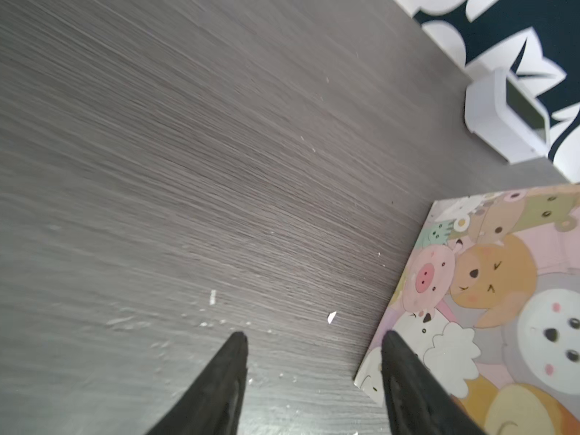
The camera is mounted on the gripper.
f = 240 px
Query: How far is the spot at pixel column 389, row 70 from me, looking through this camera? Measure in inches. Answer in JSON.
Result: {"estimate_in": 10.8}
Query: How far is the spot at pixel column 392, row 24 from me, looking through this camera? Measure in inches. Answer in JSON.
Result: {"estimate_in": 11.2}
Query: How far is the spot at pixel column 332, row 201 from me, looking through this camera? Measure in inches. Answer in JSON.
Result: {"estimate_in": 9.1}
Query: How far is the spot at pixel column 36, row 380 from me, looking through this camera? Measure in inches. Answer in JSON.
Result: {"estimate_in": 6.0}
Query: How far is the spot at pixel column 323, row 333 from me, looking through this camera? Measure in inches. Answer in JSON.
Result: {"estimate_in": 8.6}
Query: How far is the spot at pixel column 93, row 395 from me, looking through this camera? Measure in inches. Answer in JSON.
Result: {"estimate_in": 6.3}
Query: Give me the direct distance from the spot at pixel column 389, row 70 to the spot at pixel column 332, row 201. Measure in inches. Answer in JSON.
Result: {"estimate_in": 6.8}
Query: Measure the spot at pixel column 392, row 24 to the spot at pixel column 36, row 380, straight line. Measure in inches. Answer in JSON.
Result: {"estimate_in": 16.9}
